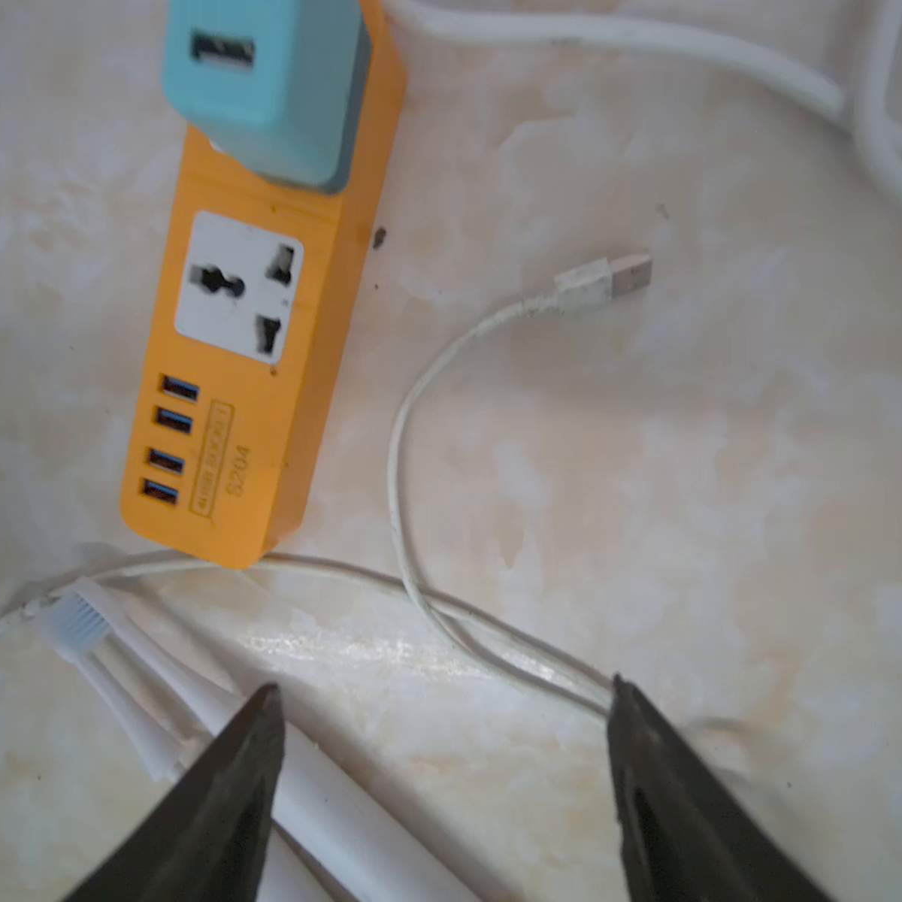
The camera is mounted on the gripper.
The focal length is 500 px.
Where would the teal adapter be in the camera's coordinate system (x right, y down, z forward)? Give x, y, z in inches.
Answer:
(-1.4, -2.6, 3.8)
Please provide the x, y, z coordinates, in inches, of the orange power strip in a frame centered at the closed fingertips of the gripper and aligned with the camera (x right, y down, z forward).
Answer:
(-2.1, -3.8, 1.9)
